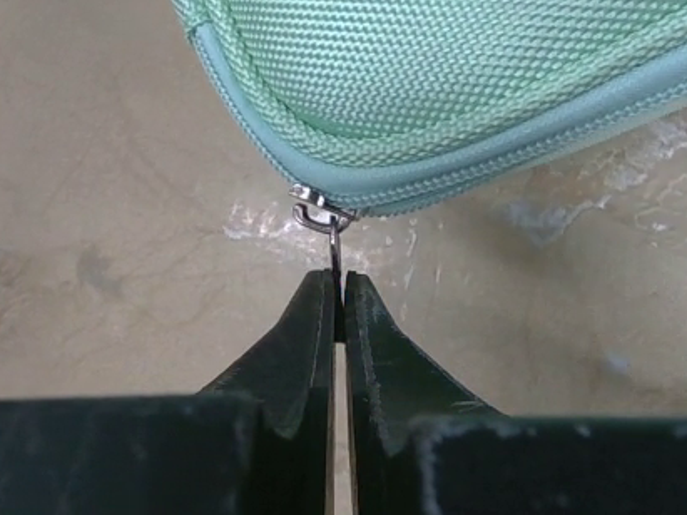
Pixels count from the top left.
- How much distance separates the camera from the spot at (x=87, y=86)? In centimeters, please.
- 24.1 cm from the camera.
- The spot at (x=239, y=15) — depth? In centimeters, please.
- The depth is 11.4 cm.
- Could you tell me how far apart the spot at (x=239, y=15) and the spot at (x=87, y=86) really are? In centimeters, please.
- 15.0 cm or so.
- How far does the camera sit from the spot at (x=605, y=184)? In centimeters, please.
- That's 18.5 cm.
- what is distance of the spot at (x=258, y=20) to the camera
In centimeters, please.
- I'd say 11.3 cm.
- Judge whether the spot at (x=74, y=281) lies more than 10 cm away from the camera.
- Yes
